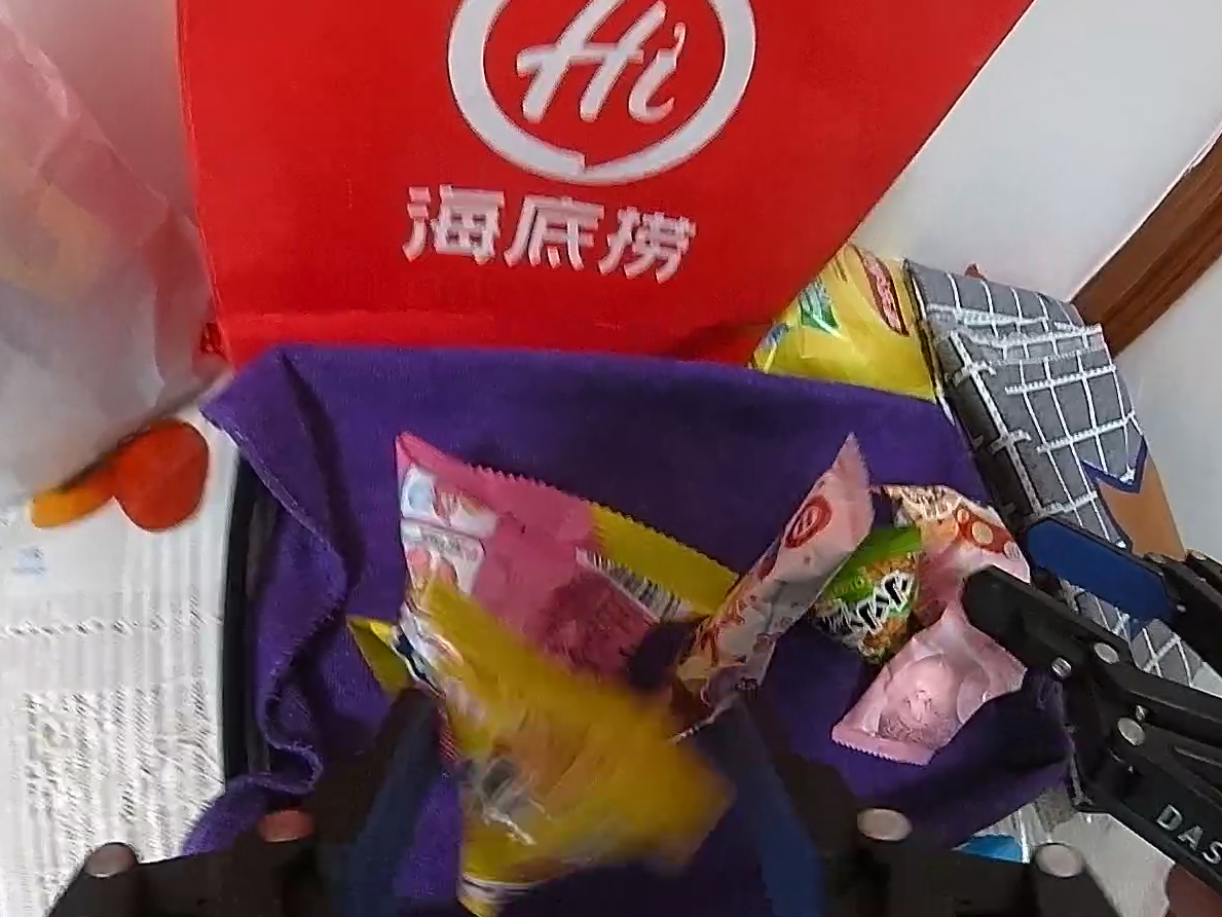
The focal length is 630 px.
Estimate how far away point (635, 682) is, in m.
0.162
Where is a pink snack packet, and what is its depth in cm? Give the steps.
Location: (734, 646)
Edge pixels: (761, 558), (815, 601)
Size in the image = √((815 - 761)² + (601 - 558)²) = 69 px
Physical size ≈ 1.6 cm
Distance from the camera = focal length · physical size / size in the image = 630 · 1.6 / 69 = 14.6 cm
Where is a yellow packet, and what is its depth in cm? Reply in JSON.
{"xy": [853, 326], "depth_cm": 29.5}
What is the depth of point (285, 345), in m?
0.198
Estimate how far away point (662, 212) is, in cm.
18.5
